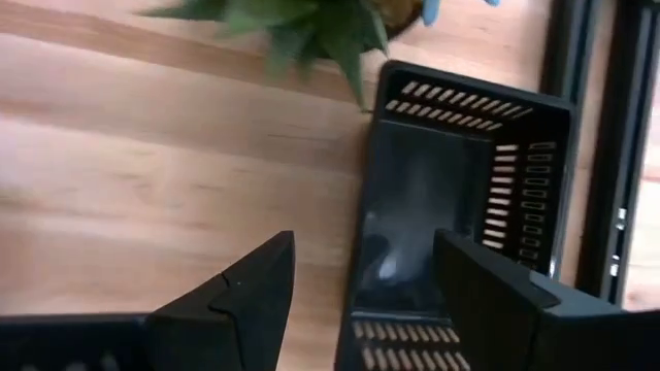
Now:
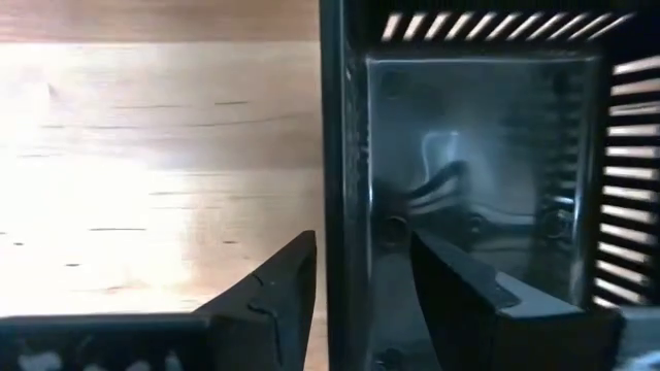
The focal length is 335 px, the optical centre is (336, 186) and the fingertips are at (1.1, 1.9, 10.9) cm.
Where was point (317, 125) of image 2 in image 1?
[342, 149]
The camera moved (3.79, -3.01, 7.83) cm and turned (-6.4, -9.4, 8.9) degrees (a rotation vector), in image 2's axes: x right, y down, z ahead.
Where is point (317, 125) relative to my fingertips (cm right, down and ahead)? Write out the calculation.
In image 1: (342, 149)
Lens distortion: small
With the camera's turn undone = (342, 149) rotated by (6.4, 9.4, -8.9) degrees = (389, 105)
Parallax in x = 389 - 317 = 72 px
Pixels from centre = 389 - 336 = 53 px
Depth = (focal length * move right - pixels from centre * move ahead) / parallax = (335 * 3.79 - 53 * 7.83) / 72 = (1269.65 - 414.99) / 72 = 854.66 / 72 = 11.9 cm
Right of the camera = (x - centre x) * depth / focal length = (317 - 336) * 11.9 / 335 = -0.7 cm
Down from the camera = (y - centre y) * depth / focal length = (125 - 186) * 11.9 / 335 = -2.2 cm
Offset = (right, down, depth) - fingertips = (-0.7, -2.2, 11.9) - (1.1, 1.9, 10.9) = (-1.8, -4.1, 1.0) cm
Is that point where the fingertips would close? no
